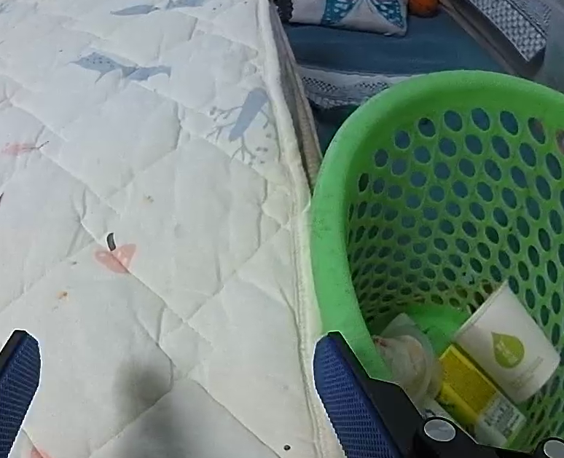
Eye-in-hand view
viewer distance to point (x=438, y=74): 25.7 cm
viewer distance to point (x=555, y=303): 32.9 cm
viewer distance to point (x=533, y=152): 28.5 cm
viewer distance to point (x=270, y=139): 22.8 cm
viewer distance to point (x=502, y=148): 29.1 cm
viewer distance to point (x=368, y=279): 34.0 cm
